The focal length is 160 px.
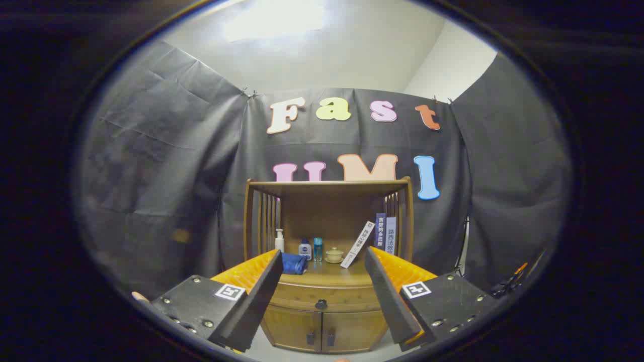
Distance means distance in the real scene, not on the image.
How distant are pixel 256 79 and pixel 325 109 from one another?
1321 millimetres

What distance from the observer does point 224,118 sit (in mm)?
858

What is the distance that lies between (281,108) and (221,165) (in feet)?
2.149

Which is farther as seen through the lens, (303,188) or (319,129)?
(319,129)

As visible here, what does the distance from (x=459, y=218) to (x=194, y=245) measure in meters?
1.581

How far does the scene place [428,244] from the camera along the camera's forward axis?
0.782 m

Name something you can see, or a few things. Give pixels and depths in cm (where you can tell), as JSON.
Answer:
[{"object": "white pump bottle", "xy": [278, 241], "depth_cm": 72.3}, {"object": "counter", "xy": [347, 276], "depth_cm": 52.1}, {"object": "small dark knob", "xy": [321, 305], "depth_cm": 41.1}, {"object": "blue cloth", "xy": [294, 264], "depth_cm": 53.2}, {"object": "leaning book", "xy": [356, 245], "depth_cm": 62.0}, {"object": "clear blue bottle", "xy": [317, 249]}]

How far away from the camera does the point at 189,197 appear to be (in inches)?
23.41

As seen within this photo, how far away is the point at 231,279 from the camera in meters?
0.078

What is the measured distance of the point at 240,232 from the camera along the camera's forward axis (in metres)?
0.808

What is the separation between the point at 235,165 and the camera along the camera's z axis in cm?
90.2

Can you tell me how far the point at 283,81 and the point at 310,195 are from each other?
1834 millimetres

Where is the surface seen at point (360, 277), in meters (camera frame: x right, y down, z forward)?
(0.126, 0.372, 0.502)

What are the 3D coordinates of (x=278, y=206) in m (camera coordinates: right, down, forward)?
(-0.249, 0.115, 0.843)

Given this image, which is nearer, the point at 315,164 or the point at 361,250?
the point at 361,250

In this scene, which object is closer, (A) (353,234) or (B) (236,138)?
(A) (353,234)

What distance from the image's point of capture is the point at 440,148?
0.929 m

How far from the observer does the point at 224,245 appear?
2.489 feet
